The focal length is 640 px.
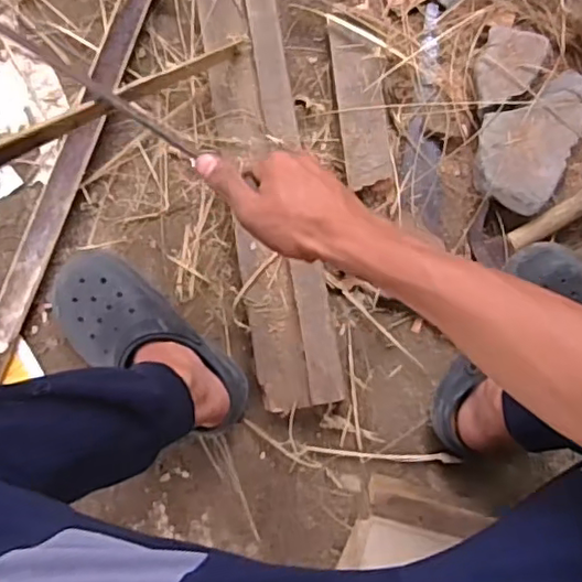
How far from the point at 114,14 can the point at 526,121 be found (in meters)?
0.543

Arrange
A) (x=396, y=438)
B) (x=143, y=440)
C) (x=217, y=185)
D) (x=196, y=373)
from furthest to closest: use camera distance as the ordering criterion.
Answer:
(x=396, y=438)
(x=196, y=373)
(x=143, y=440)
(x=217, y=185)

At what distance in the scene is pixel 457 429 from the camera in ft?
2.516

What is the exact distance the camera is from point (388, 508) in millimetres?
763

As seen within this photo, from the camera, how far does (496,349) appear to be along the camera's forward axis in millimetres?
396

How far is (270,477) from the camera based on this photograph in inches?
32.98

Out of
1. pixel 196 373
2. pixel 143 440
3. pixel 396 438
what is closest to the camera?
pixel 143 440

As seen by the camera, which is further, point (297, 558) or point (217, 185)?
point (297, 558)

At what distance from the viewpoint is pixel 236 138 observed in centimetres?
78.6

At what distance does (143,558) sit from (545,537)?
0.246 metres

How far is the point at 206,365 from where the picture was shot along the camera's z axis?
778 mm

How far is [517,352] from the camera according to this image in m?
0.387

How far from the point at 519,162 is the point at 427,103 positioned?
0.452 ft

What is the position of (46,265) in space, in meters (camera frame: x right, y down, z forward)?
(-0.306, -0.040, 0.843)

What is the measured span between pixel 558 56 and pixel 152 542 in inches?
28.24

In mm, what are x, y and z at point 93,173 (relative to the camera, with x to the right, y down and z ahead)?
(-255, -159, 844)

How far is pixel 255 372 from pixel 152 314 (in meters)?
0.145

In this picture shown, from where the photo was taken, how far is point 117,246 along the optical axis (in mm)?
866

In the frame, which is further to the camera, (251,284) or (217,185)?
(251,284)

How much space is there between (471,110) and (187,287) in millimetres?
429

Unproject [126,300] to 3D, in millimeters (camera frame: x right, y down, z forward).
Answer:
(-191, 5, 781)

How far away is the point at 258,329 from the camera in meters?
0.798
